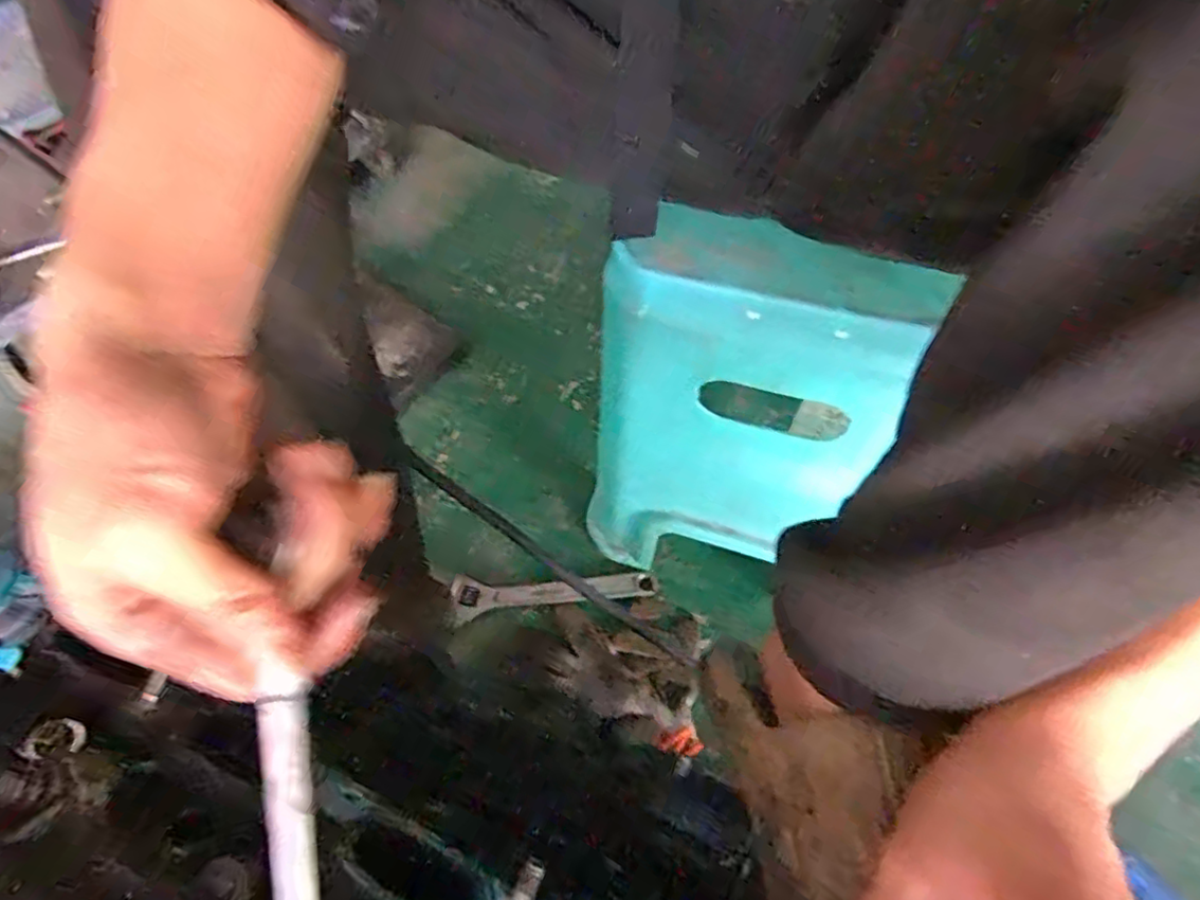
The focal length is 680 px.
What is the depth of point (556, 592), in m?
0.840
